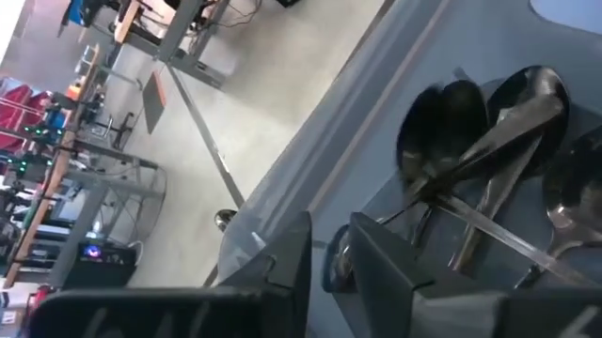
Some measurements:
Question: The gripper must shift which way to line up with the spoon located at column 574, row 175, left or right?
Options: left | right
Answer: right

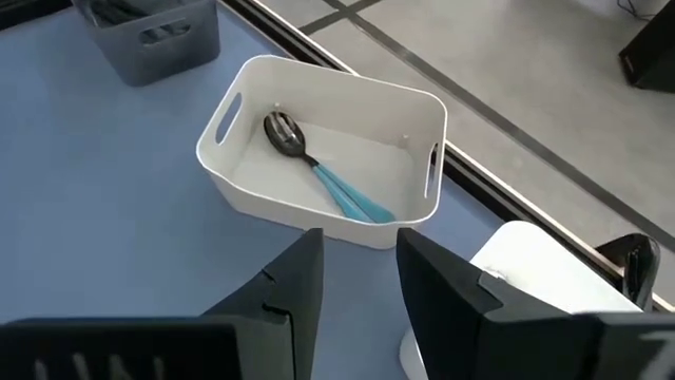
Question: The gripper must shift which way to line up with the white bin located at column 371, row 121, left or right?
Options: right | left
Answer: right

